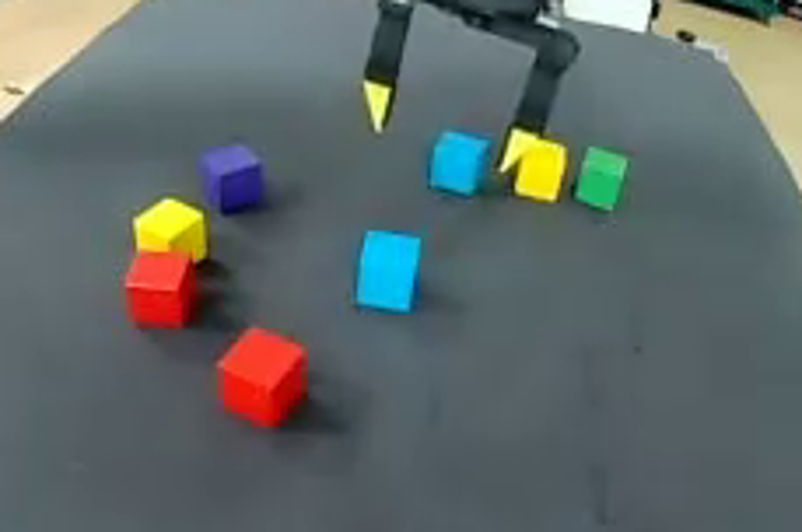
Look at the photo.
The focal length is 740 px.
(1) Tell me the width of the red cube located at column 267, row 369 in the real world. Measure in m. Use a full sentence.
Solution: A grasp on the red cube located at column 267, row 369 requires a jaw opening of about 0.043 m.
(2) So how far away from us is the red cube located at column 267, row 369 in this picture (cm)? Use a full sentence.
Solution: From where the picture was taken, the red cube located at column 267, row 369 is about 33.6 cm away.
